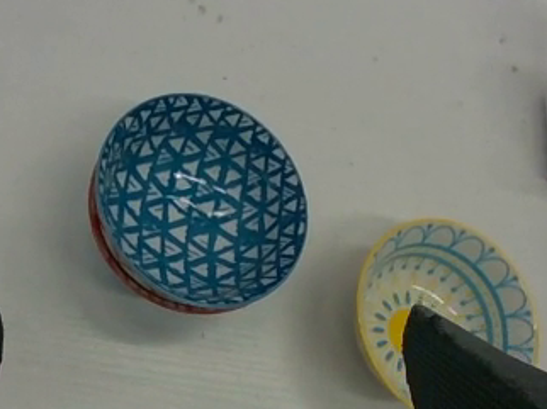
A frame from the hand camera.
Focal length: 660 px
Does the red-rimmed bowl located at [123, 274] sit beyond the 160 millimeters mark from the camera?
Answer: Yes
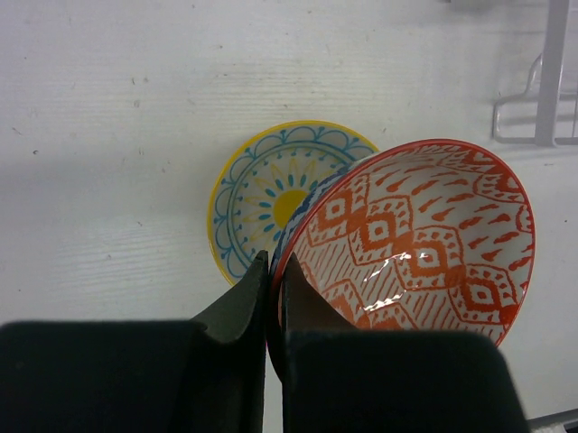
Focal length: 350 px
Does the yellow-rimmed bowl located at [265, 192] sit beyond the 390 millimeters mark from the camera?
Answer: No
